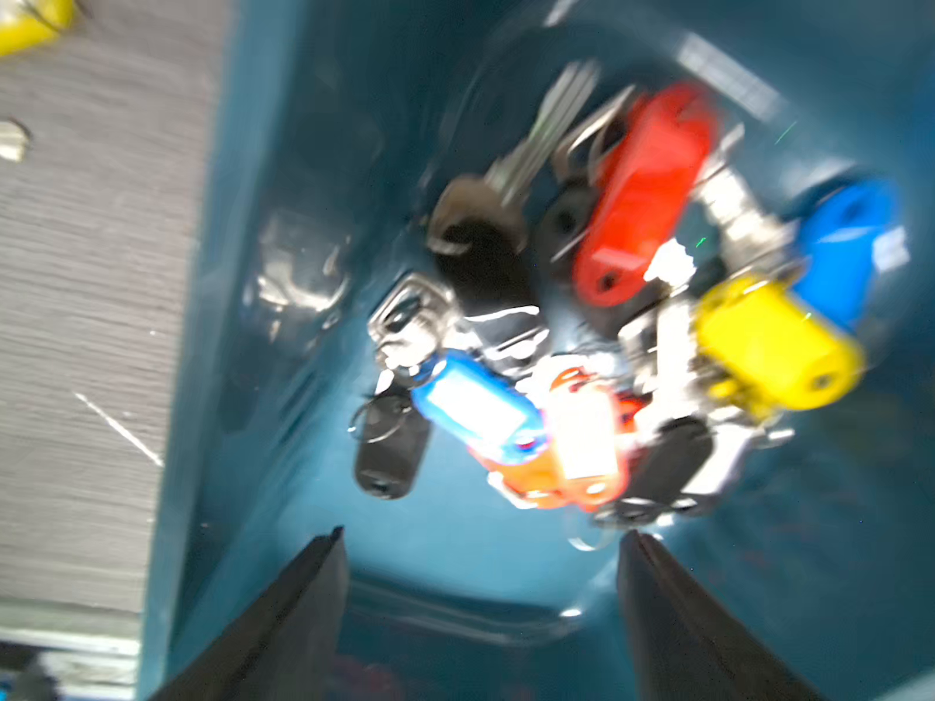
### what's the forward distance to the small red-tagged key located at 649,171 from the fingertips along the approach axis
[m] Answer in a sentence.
Counting only the direction the gripper points, the small red-tagged key located at 649,171 is ahead of the jaw tips by 0.031 m.

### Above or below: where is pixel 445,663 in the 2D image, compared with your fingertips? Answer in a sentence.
In the 2D image, pixel 445,663 is below the fingertips.

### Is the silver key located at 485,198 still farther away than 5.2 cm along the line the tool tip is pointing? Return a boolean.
false

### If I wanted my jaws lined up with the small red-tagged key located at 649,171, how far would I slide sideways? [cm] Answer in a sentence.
Lining my fingers up with the small red-tagged key located at 649,171 takes a sideways move of 3.9 cm right.

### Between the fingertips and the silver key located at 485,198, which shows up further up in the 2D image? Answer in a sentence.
In the 2D image, the silver key located at 485,198 appears further up.

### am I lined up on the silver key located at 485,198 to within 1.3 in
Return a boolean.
false

